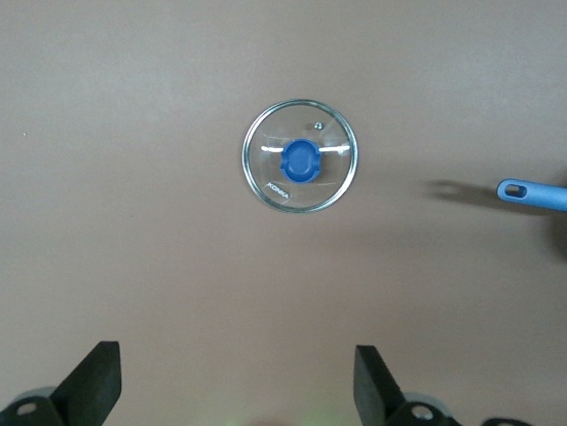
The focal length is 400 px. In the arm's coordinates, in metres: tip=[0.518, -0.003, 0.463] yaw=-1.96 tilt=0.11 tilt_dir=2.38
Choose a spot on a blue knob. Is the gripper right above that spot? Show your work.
Blue knob: pixel (302, 156)
Where the gripper would land: (268, 200)
Offset right in the picture ≈ 0.049 m
Offset up in the picture ≈ 0.068 m
Picture right, in the arm's axes = (cos(yaw), sin(yaw)) = (cos(-1.96), sin(-1.96)) = (-0.379, -0.925)
Picture up, in the arm's axes = (-sin(yaw), cos(yaw)) = (0.925, -0.379)
Move = offset right × picture right + offset up × picture up = 0.049 × (-0.379, -0.925) + 0.068 × (0.925, -0.379) = (0.044, -0.071) m
New position = tip + move = (0.518, -0.003) + (0.044, -0.071) = (0.562, -0.074) m
Distance to move = √(0.044² + (-0.071)²) = 0.084 m
Lined up (within 0.02 m)? 0.084 ≥ 0.02, so no
